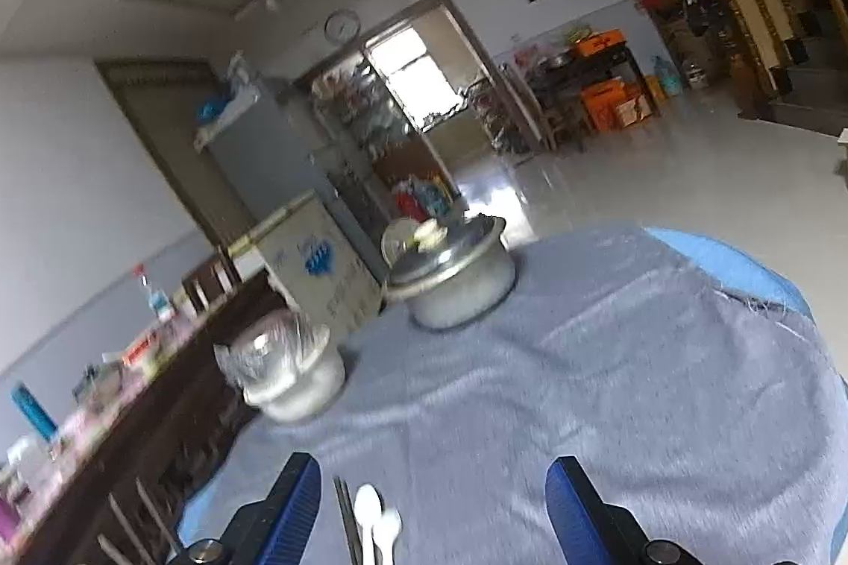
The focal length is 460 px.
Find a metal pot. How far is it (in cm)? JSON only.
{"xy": [454, 274], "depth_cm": 61.7}
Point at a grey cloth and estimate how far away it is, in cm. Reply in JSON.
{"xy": [702, 408], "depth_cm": 31.2}
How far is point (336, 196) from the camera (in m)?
2.969
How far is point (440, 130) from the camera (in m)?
4.723
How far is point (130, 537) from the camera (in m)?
0.534
